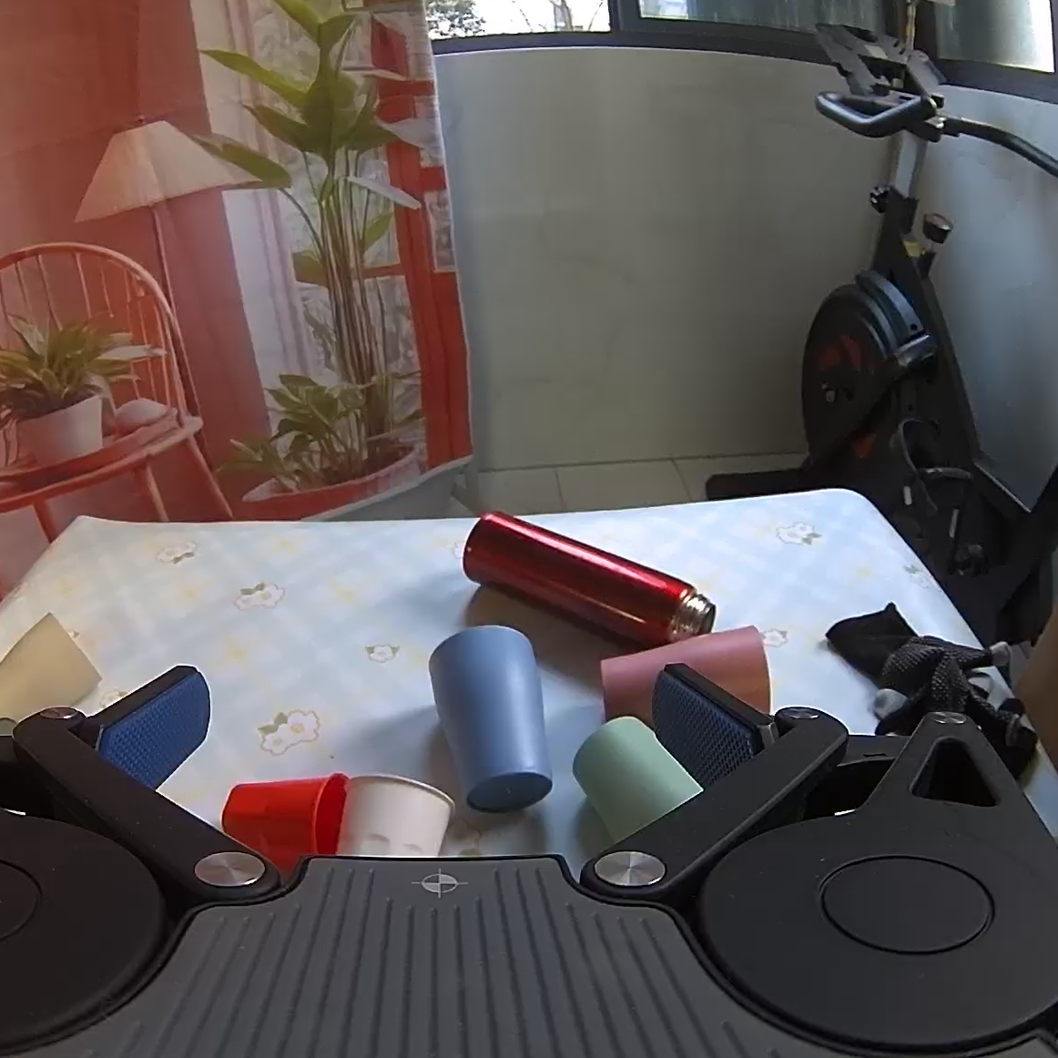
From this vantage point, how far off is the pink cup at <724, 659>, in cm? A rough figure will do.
40
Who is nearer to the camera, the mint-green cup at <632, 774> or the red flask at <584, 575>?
mint-green cup
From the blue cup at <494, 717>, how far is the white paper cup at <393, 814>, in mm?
89
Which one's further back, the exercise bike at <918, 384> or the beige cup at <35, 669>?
exercise bike
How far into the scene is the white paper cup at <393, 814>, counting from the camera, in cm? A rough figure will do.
35
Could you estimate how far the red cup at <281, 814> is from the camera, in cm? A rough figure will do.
35
